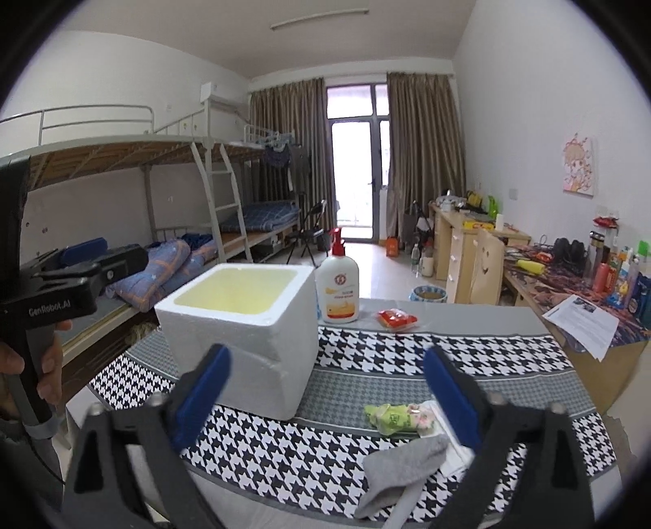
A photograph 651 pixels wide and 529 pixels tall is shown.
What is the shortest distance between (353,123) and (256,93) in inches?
69.96

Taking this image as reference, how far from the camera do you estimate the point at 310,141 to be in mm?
3385

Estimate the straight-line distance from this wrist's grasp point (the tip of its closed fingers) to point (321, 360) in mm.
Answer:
298

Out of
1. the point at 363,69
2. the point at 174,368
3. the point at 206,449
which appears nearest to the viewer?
the point at 206,449

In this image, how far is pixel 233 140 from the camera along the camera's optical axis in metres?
3.269

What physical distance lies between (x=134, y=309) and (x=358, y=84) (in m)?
4.019

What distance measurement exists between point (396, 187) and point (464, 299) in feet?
7.349

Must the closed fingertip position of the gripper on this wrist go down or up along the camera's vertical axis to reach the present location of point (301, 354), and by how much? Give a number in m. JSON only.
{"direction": "down", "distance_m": 0.066}

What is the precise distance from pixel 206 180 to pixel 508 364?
1.966m

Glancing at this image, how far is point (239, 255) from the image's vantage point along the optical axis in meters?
2.659

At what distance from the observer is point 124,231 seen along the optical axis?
72.41 inches

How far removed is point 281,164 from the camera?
2.764 m

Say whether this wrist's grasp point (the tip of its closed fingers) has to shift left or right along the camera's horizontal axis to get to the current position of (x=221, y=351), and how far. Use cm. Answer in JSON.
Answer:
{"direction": "left", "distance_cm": 4.8}

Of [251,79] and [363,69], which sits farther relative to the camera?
[251,79]

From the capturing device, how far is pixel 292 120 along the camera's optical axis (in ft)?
10.888

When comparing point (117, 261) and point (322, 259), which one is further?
point (322, 259)

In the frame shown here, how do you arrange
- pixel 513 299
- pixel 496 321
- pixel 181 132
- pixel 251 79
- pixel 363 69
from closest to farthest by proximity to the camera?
1. pixel 496 321
2. pixel 513 299
3. pixel 181 132
4. pixel 363 69
5. pixel 251 79

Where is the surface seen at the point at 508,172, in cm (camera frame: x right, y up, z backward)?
(155.0, 88.7, -155.6)

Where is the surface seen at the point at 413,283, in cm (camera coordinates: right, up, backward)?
(88.6, -6.3, -243.6)

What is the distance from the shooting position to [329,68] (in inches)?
112.96

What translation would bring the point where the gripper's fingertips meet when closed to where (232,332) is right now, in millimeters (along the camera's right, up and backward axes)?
(-98, -20, -111)

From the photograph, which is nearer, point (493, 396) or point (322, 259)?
point (493, 396)

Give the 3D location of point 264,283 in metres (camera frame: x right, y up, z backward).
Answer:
(-0.099, -0.009, -0.390)

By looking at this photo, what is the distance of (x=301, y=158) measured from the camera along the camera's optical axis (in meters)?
3.341

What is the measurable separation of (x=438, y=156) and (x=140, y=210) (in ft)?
12.380

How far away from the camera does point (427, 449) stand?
0.700 feet

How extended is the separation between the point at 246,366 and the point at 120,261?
178 mm
